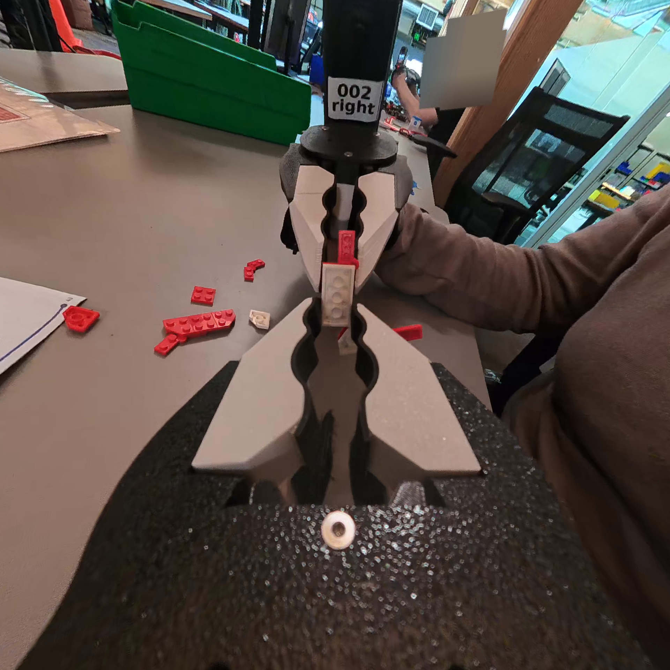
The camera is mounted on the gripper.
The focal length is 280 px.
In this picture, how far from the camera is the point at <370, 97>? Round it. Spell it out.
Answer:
twenty centimetres
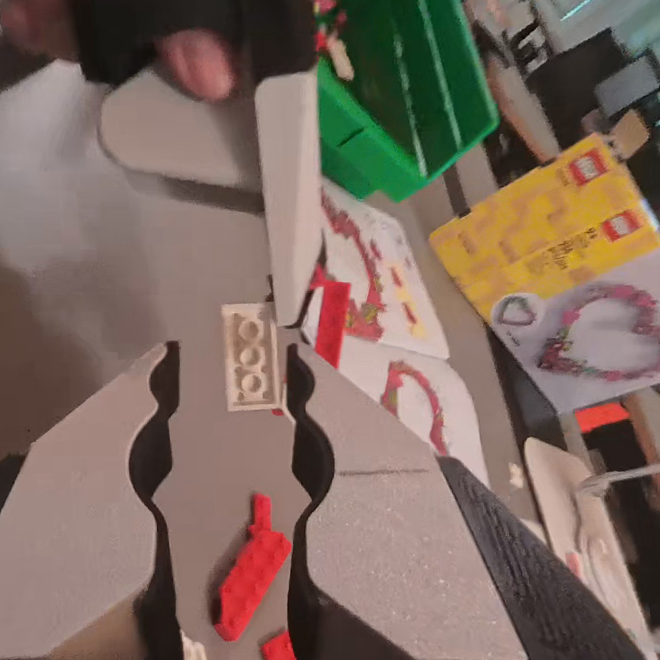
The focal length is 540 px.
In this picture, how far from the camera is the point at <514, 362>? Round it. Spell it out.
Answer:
fifty-seven centimetres
